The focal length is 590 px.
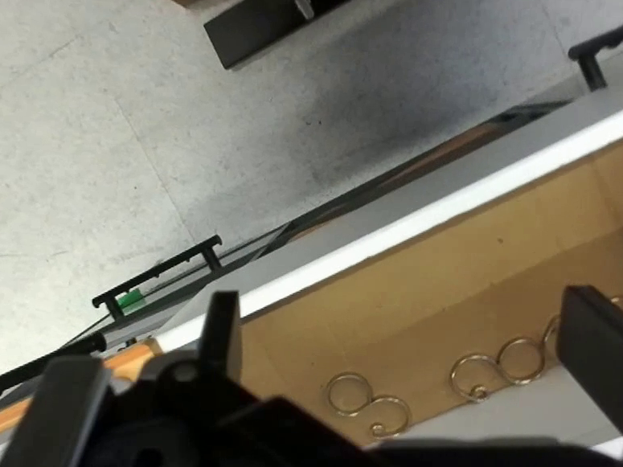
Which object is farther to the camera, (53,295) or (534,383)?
(53,295)

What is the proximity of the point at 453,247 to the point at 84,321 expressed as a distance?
30.87 inches

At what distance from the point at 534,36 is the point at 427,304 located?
56.8 centimetres

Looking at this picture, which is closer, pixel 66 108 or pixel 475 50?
pixel 475 50

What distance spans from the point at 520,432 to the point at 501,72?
0.601 metres

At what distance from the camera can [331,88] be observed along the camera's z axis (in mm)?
886

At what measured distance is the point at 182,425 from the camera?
102 millimetres

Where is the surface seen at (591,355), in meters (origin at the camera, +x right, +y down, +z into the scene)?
(0.069, 0.030, 0.145)

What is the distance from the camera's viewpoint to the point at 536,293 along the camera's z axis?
415 millimetres

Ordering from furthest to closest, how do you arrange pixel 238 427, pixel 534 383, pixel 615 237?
pixel 534 383
pixel 615 237
pixel 238 427

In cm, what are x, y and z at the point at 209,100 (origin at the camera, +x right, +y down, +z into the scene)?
(-15.9, -20.7, 92.0)

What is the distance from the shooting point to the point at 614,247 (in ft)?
1.313

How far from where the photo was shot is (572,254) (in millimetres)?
405

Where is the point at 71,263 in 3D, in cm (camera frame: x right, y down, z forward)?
(-40.8, 5.1, 99.8)

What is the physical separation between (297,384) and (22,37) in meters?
0.803

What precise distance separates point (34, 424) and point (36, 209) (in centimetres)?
99.5

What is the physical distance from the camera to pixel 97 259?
98.9cm

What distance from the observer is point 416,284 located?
16.60 inches

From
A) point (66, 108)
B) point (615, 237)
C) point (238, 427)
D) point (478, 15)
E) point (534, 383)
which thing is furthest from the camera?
point (66, 108)

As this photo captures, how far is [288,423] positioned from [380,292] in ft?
1.115

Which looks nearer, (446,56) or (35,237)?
(446,56)

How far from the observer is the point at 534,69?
2.746ft

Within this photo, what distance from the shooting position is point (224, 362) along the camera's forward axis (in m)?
0.122
